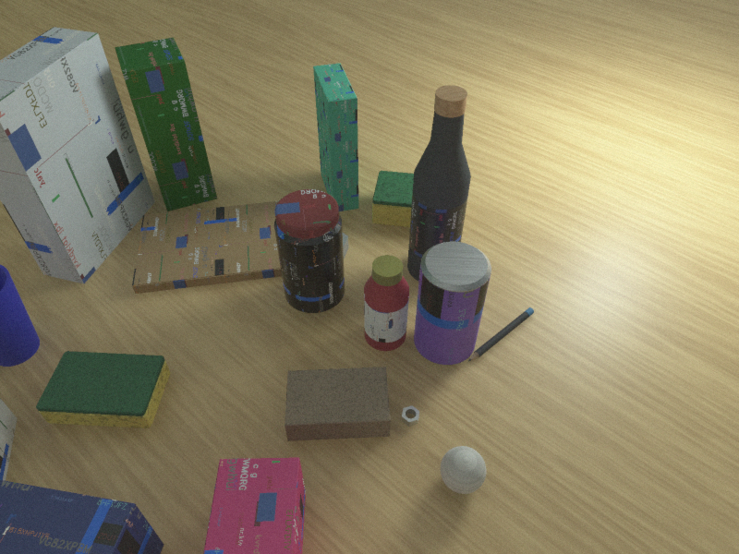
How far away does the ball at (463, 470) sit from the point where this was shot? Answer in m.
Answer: 0.486
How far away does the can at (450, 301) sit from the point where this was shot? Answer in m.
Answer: 0.529
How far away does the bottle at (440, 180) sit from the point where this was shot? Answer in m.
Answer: 0.582
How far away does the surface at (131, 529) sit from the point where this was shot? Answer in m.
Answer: 0.419
